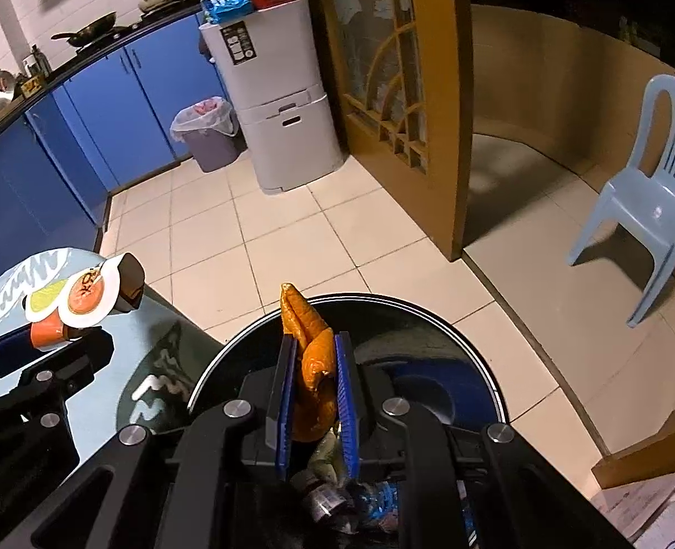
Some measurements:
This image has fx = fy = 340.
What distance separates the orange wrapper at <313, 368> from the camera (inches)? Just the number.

4.2

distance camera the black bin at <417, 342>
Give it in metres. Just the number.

0.242

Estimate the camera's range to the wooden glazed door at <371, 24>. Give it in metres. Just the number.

0.709

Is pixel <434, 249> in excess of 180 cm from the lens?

nope

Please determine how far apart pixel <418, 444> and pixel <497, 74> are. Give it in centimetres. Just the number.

155.1

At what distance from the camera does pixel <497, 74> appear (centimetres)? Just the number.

115.2

